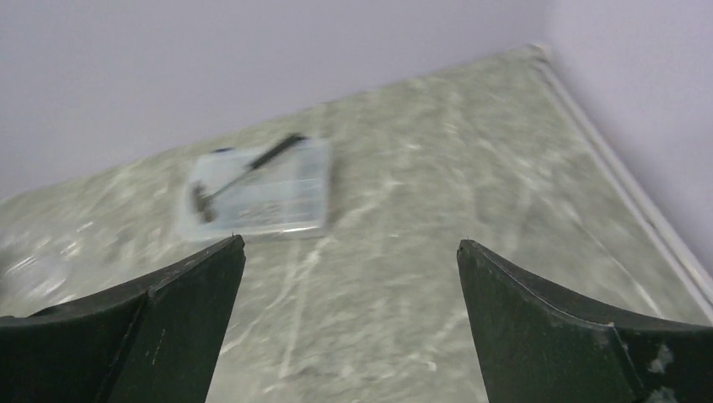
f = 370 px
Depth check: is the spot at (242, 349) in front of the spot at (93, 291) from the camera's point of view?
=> Yes.
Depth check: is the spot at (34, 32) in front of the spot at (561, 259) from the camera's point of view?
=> No.
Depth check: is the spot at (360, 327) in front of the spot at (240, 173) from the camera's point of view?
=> Yes.
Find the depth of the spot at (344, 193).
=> The camera is 19.7 inches from the spot at (344, 193).
